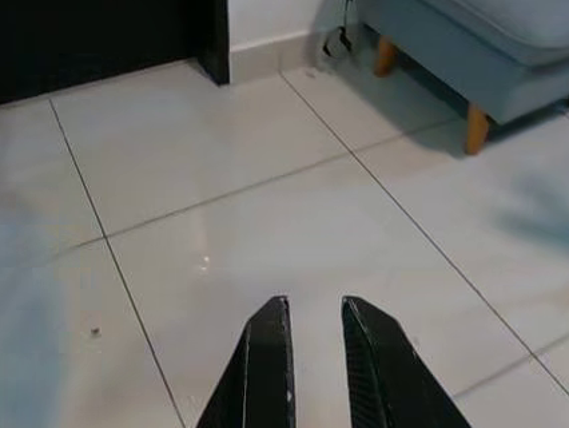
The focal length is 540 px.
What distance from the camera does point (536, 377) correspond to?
2.794 ft

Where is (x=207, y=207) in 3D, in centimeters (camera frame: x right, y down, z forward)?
(-14.8, -1.1, 104.7)

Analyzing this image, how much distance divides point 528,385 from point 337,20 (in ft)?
3.02

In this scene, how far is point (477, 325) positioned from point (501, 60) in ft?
1.51

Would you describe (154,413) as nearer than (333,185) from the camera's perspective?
Yes

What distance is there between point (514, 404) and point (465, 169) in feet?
1.68

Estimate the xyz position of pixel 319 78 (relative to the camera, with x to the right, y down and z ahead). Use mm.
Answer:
(87, -330, 1347)

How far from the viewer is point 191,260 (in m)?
0.96

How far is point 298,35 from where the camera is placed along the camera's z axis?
1.31 metres

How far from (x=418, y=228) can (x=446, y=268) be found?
0.10 m

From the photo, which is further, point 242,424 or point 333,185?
point 333,185

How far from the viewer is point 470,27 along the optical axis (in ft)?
3.21

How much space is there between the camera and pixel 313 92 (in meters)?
1.31

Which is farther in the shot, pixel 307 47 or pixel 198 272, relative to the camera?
pixel 307 47

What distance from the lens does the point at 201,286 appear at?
3.042 ft

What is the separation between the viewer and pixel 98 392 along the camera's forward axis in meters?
0.80

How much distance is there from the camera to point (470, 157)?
118.5 centimetres

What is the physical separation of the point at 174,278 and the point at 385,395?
0.89m

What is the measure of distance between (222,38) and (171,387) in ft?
2.53

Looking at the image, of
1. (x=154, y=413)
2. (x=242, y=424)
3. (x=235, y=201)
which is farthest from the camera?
(x=235, y=201)

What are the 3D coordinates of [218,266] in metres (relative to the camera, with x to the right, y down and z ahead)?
(-0.117, 0.094, 0.958)

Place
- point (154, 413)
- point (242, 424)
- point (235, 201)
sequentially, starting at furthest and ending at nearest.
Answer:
point (235, 201)
point (154, 413)
point (242, 424)

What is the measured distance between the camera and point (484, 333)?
89.8cm
